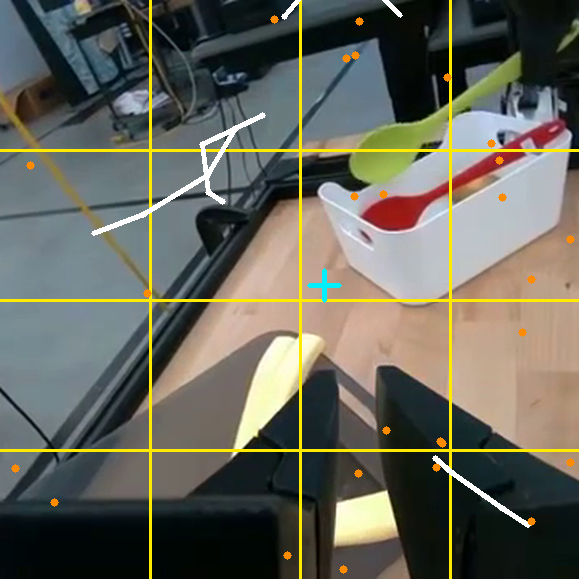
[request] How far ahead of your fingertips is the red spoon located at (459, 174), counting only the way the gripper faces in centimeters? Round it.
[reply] About 40 cm.
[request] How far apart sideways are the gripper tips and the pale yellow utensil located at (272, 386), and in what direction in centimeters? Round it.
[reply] Left by 3 cm.
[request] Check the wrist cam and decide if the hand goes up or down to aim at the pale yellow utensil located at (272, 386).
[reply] Down.
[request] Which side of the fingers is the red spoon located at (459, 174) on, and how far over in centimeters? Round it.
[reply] Right by 14 cm.
